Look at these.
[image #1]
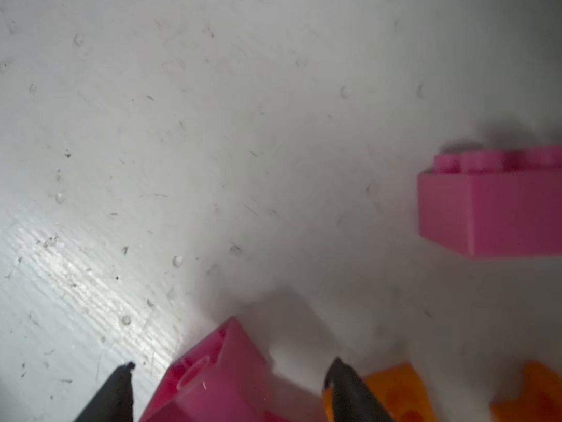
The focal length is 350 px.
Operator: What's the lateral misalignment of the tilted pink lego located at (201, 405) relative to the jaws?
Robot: 8 millimeters left
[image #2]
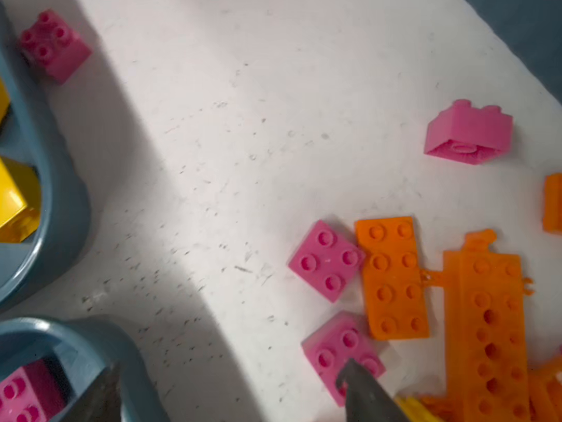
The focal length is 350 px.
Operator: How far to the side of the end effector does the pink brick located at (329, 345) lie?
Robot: 53 millimeters right
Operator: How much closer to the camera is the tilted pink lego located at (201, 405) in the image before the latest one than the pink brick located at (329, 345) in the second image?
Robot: 93 millimeters
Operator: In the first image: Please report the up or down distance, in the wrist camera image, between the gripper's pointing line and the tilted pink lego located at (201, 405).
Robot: 6 millimeters down
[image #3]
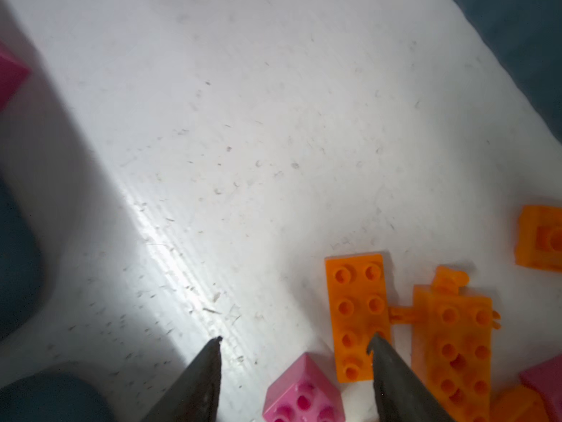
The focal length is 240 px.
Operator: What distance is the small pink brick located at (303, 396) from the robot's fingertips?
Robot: about 50 millimeters
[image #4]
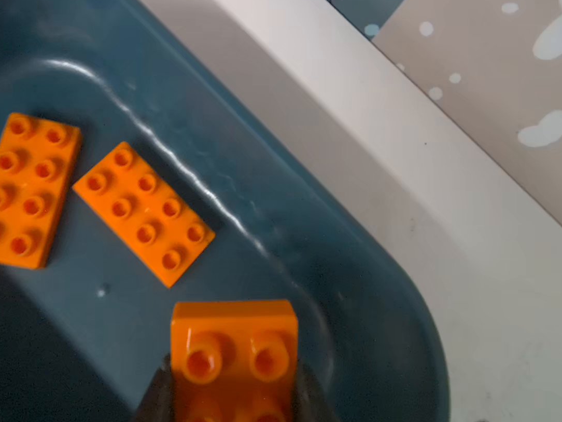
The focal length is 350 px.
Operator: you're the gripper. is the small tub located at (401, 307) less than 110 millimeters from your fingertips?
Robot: yep
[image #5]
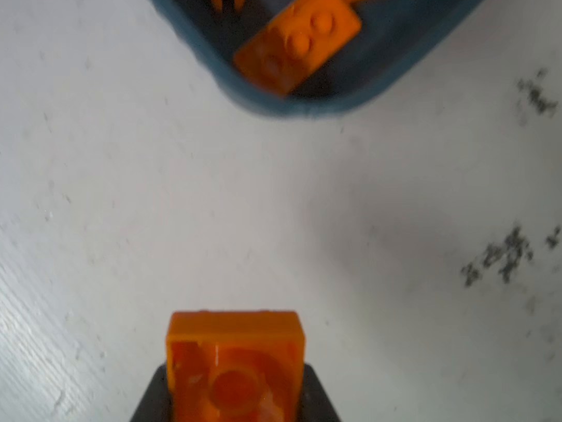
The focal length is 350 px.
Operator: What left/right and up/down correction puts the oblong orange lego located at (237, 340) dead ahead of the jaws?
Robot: 1 millimeter right, 22 millimeters up
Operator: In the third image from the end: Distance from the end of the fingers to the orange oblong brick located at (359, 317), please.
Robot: about 52 millimeters
